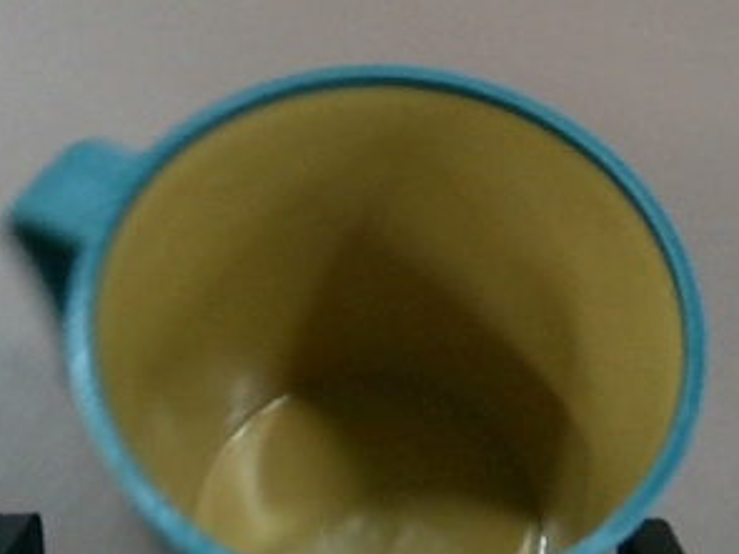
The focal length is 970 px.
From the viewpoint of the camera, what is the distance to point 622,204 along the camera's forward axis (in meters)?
0.14

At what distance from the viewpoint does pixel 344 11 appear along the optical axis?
0.933 ft

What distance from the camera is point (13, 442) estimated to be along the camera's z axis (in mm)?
209

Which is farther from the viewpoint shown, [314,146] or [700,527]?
[700,527]

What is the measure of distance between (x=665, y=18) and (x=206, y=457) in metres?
0.20

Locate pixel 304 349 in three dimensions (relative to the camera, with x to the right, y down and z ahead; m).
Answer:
(-0.013, 0.015, 0.203)

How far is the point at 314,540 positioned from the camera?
0.656 ft

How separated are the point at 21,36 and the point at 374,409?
0.14m

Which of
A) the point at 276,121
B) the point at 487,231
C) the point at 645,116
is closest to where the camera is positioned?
the point at 276,121

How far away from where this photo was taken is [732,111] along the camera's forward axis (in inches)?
11.30

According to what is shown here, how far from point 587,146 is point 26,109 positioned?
16.6 centimetres

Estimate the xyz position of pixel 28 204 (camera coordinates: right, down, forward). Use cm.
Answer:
(-5.9, -1.3, 16.9)

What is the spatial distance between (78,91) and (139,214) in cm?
13.3

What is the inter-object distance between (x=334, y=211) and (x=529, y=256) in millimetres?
34

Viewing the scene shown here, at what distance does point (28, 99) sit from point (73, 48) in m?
0.02

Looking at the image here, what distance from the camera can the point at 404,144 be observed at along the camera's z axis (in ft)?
0.51

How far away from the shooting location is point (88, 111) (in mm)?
254

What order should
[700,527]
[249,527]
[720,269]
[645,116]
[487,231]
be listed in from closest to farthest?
[487,231], [249,527], [700,527], [720,269], [645,116]

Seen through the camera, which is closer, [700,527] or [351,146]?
[351,146]

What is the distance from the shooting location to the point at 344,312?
0.20 meters

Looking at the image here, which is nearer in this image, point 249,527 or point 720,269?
point 249,527

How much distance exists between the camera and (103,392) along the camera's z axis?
5.09 inches

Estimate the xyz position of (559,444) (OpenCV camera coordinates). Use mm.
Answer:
(36, 32, 187)
